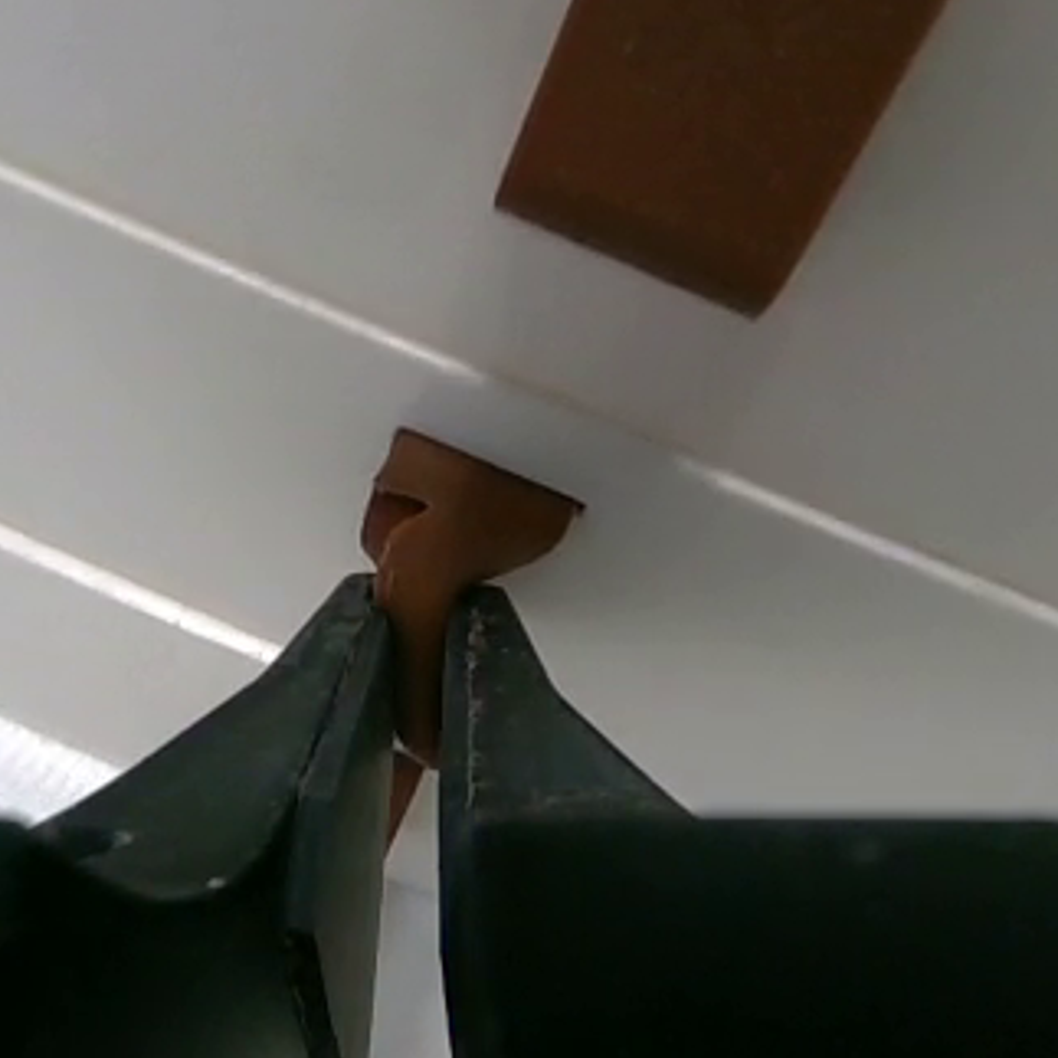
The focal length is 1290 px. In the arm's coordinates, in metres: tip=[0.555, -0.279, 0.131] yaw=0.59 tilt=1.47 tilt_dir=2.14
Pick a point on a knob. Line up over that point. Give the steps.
Knob: pixel (476, 506)
Where the gripper would land: (423, 612)
Error right in the image ≈ 0.001 m
Error up in the image ≈ 0.000 m
Image right, in the arm's axes = (cos(yaw), sin(yaw)) = (cos(0.59), sin(0.59)) = (0.831, 0.556)
Image up, in the arm's axes = (-sin(yaw), cos(yaw)) = (-0.556, 0.831)
Move = error right × image right + error up × image up = 0.001 × (0.831, 0.556) + 0.000 × (-0.556, 0.831) = (0.001, 0.001) m
Target = tip + move = (0.555, -0.279) + (0.001, 0.001) = (0.556, -0.278) m
Distance to move = √(0.001² + 0.001²) = 0.001 m
Lined up before moving (within 0.02 m)? 0.001 < 0.02, so yes
